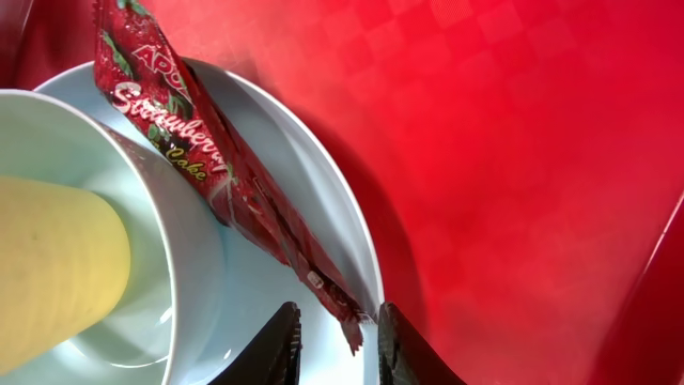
Work out how far the gripper fingertips are from the red shiny wrapper at pixel x=231, y=175.
approx. 5.4 cm
What horizontal-and-vertical displacement aligns the gripper with the yellow cup at pixel x=53, y=266?
8.6 cm left; 0.8 cm up
For this frame, decide whether the end effector is aligned with the light blue plate at pixel x=320, y=183 to within 4 cm. Write 1 for yes and 0 for no.
1
Question for the scene: gripper goes 6 cm ahead in its facing direction — is the light blue plate at pixel x=320, y=183 still beyond it? Write 1 for yes and 0 for no.
0
Side of the small blue bowl at pixel x=175, y=246 with respect to the end effector: left or right?
left
What distance along the pointing axis separates the jaws from the yellow cup at pixel x=53, y=266?
approx. 1.2 cm
In the tool frame, what's the up-or-down component of the offset to the small blue bowl at pixel x=175, y=246 from the tool axis?
2.1 cm up
